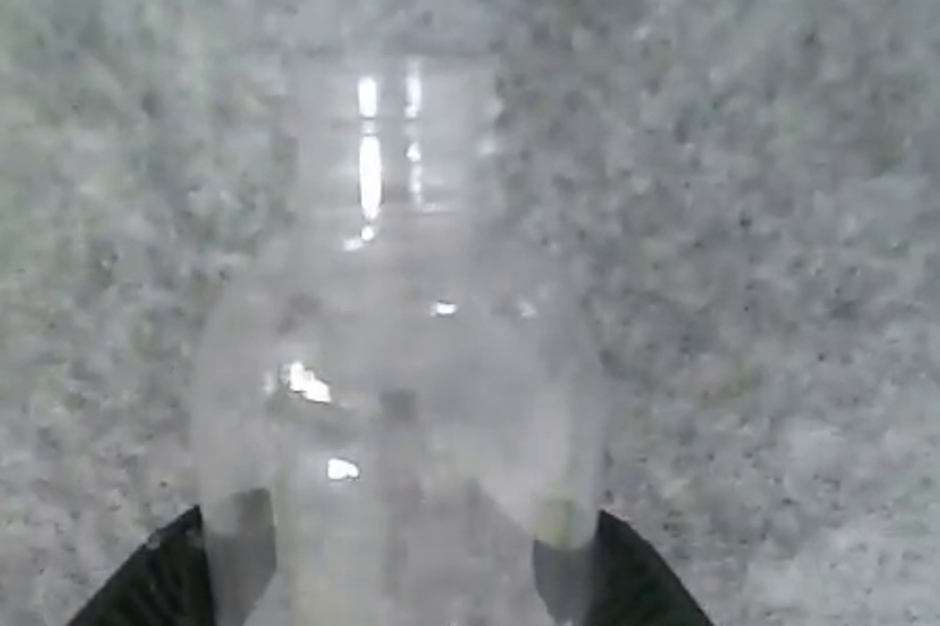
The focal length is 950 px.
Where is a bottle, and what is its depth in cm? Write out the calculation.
Position in the image: (398, 398)
Edge pixels: (198, 466), (598, 466)
Apparent size = 598 - 198 = 400 px
True size ~ 5.5 cm
Depth = focal length * true size / apparent size = 950 * 5.5 / 400 = 13.1 cm
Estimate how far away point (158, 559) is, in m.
0.114
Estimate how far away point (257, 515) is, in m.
0.127
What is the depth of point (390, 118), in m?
0.113
